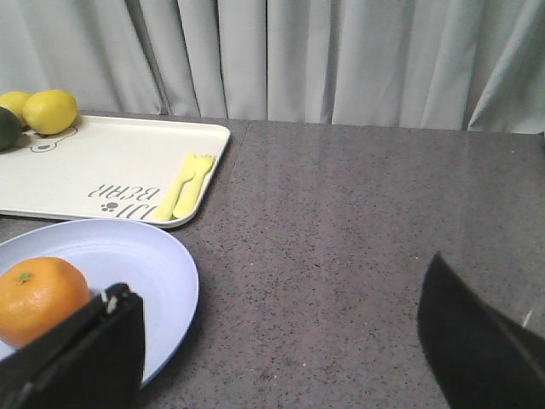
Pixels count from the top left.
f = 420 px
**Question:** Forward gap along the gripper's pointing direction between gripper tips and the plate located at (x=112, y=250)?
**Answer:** 0.288 m

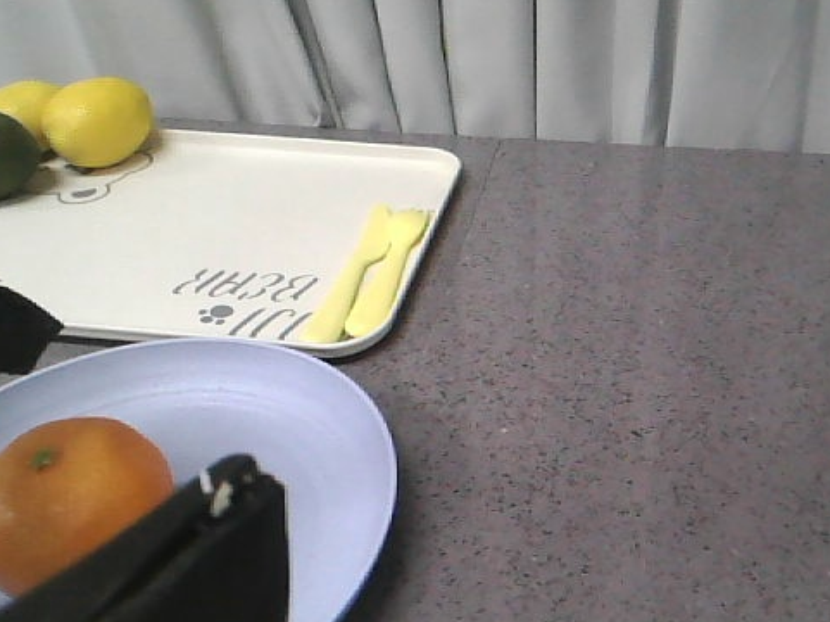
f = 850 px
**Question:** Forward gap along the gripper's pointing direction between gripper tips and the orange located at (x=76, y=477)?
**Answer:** 0.180 m

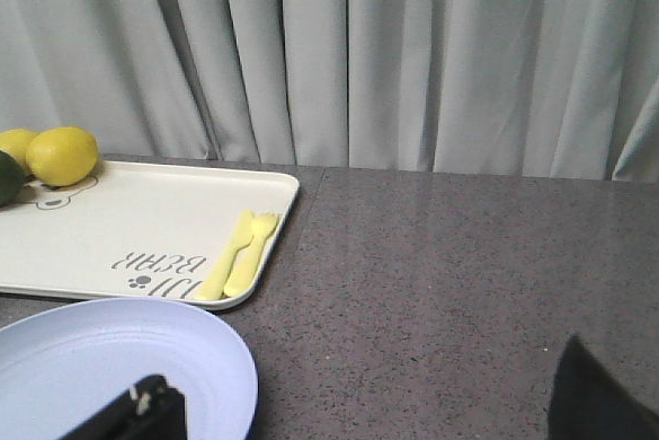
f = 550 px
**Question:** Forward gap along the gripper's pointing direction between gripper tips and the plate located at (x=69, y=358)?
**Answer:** 0.271 m

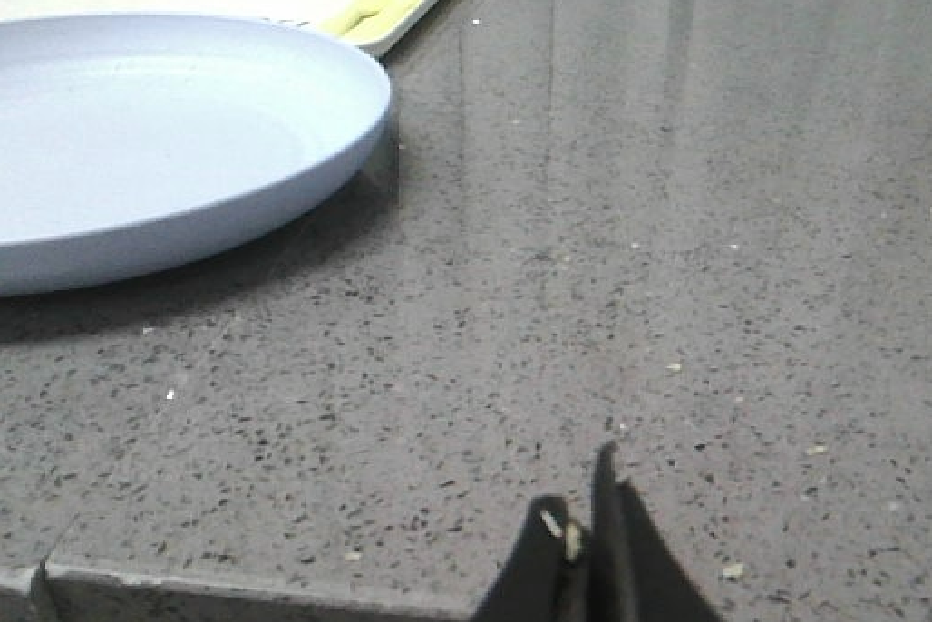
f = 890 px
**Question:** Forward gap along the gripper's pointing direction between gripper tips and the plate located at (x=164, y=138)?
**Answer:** 0.267 m

